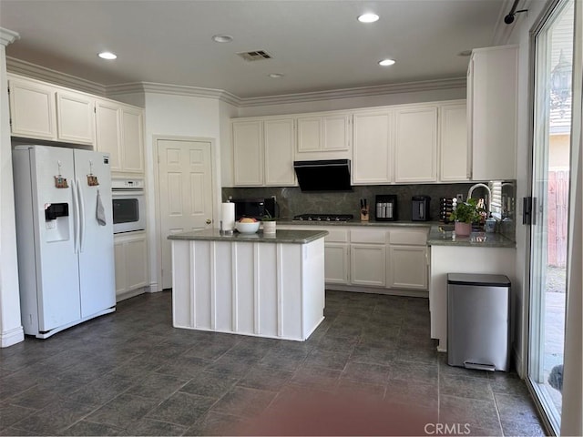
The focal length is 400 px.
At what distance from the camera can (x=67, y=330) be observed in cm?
377

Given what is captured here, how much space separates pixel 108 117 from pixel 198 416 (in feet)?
11.7

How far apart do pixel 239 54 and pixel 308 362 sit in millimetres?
3029

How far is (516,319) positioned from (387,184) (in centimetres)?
261

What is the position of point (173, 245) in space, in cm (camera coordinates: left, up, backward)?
(113, -26, -380)

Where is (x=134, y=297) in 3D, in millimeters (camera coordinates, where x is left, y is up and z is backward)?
(1977, -991, -4973)

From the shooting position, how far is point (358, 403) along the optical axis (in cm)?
102

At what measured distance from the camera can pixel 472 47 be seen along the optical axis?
3.92m

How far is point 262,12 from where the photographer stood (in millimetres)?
3090

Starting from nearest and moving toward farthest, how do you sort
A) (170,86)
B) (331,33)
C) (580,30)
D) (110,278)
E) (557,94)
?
(580,30)
(557,94)
(331,33)
(110,278)
(170,86)

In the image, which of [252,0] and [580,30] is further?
[252,0]

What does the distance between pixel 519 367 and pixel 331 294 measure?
2582 millimetres

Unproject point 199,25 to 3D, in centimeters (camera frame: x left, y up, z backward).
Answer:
(77, 163, -332)

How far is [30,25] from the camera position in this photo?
3.28 m

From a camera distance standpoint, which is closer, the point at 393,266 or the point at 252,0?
the point at 252,0

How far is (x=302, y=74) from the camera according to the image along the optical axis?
4738 mm

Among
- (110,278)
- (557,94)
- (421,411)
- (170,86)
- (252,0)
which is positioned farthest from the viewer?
(170,86)

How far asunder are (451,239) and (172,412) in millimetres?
2358

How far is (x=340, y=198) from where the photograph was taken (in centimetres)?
570

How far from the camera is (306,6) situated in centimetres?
300

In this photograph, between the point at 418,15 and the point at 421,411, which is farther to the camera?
the point at 418,15

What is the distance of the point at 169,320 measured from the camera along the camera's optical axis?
4027 millimetres

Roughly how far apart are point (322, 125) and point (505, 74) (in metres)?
2.69
